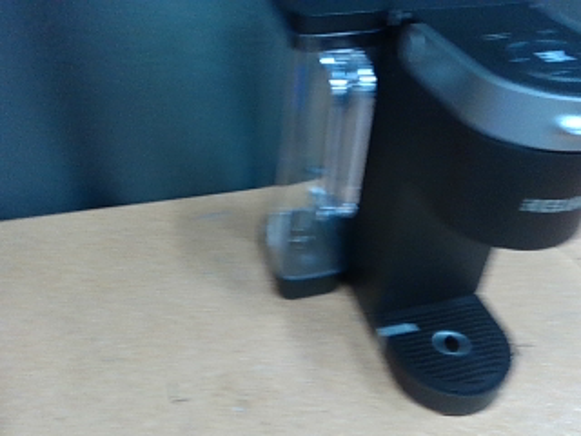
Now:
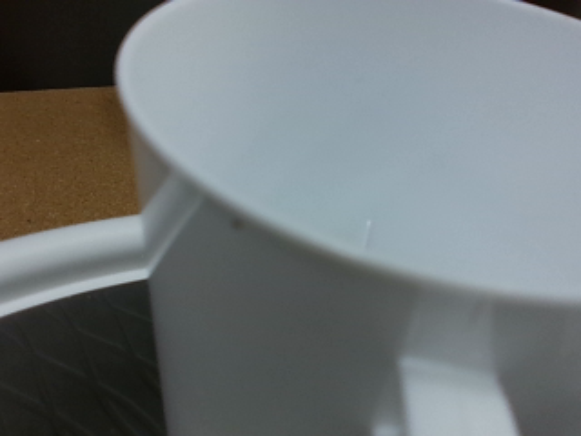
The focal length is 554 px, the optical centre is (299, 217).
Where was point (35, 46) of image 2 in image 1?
[121, 172]
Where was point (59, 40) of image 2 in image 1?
[140, 166]
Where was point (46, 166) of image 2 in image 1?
[128, 296]
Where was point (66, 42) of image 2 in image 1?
[146, 167]
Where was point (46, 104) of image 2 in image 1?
[130, 223]
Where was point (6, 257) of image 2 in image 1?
out of view
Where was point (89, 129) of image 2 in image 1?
[165, 252]
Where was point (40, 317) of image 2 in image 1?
out of view
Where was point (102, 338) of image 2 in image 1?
out of view
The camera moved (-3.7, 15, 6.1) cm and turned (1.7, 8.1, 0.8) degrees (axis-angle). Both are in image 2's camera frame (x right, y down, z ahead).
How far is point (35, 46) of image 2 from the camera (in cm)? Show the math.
In image 1: (121, 172)
Lens distortion: small
Without the rotation = (121, 172) rotated by (-1.7, -8.1, -0.8) degrees = (30, 190)
Shift in y = 190 − 46 = 144 px
Pixels from centre = 190 − 217 = -27 px
Depth = (focal length × move down − pixels from centre × move ahead) / shift = (554 × 15 − (-27) × 6.1) / 144 = (8310 − (-164.7)) / 144 = 8474.7 / 144 = 58.9 cm
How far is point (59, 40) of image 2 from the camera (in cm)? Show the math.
In image 1: (140, 166)
Lens distortion: small
Without the rotation = (140, 166) rotated by (-1.7, -8.1, -0.8) degrees = (51, 183)
Shift in y = 183 − 40 = 143 px
Pixels from centre = 183 − 217 = -34 px
Depth = (focal length × move down − pixels from centre × move ahead) / shift = (554 × 15 − (-34) × 6.1) / 143 = (8310 − (-207.4)) / 143 = 8517.4 / 143 = 59.6 cm
